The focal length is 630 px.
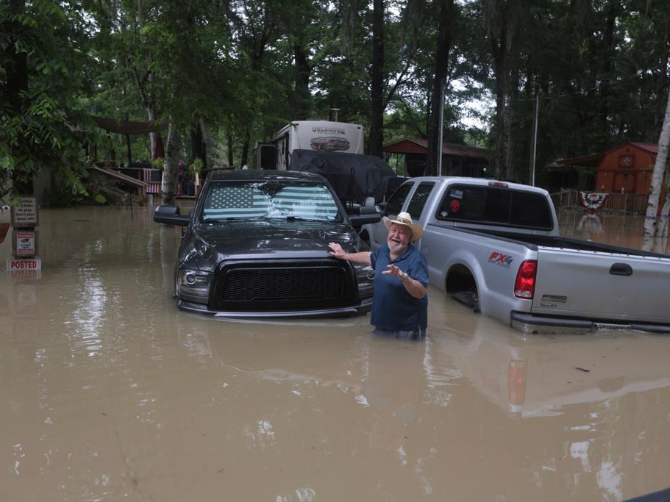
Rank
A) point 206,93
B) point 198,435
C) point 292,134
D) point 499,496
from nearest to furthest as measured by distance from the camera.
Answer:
point 499,496 < point 198,435 < point 206,93 < point 292,134

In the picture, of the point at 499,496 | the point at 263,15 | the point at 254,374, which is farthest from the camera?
the point at 263,15

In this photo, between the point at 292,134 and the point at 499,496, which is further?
the point at 292,134

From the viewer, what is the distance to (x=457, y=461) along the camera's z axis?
376 centimetres

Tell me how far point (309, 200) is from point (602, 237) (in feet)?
45.3

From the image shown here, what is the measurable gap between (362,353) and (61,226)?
13.8 m

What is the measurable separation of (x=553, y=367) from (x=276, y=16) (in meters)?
18.5

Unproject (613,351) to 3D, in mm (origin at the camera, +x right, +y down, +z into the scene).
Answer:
(2728, 988, 6147)

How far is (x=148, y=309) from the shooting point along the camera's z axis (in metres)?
7.46

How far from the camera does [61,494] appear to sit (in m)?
3.27

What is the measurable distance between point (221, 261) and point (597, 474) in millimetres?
3877

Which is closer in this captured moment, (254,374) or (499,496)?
(499,496)

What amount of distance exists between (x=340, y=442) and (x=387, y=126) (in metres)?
43.0

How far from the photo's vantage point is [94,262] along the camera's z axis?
437 inches

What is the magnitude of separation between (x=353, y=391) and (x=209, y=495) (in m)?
1.80

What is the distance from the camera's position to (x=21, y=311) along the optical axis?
24.0ft

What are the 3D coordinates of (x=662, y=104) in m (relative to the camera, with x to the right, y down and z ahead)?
(17.05, -7.63, 32.59)

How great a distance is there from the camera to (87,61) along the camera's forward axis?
35.2ft

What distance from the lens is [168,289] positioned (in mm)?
8671

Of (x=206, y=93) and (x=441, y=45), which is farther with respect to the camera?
(x=441, y=45)

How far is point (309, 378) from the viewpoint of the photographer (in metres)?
5.10

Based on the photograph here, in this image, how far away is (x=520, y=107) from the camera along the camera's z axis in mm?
36390

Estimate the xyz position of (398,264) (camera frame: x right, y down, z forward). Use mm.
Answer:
(567, 117, 5586)
